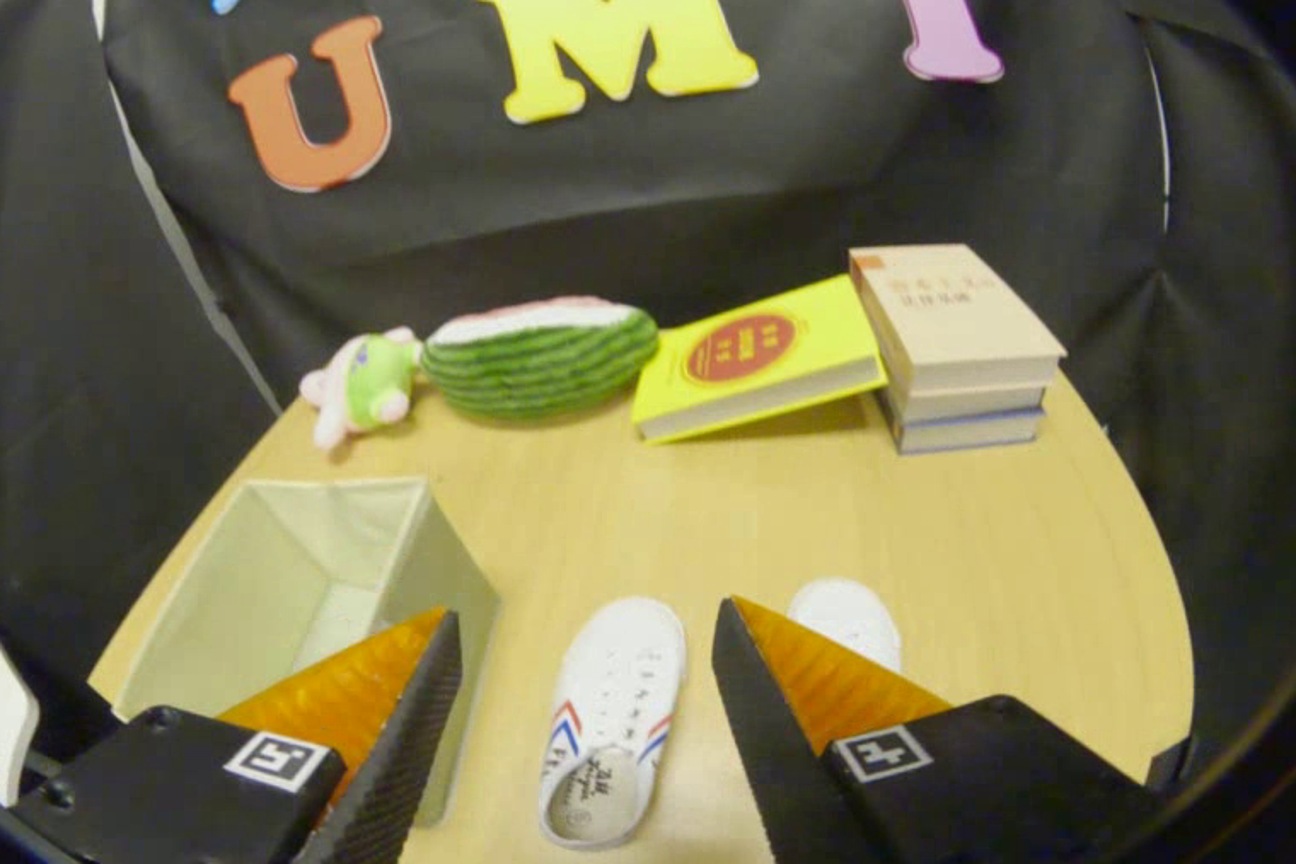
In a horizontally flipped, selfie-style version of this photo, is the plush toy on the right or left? right
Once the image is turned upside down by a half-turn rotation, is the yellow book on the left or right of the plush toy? left
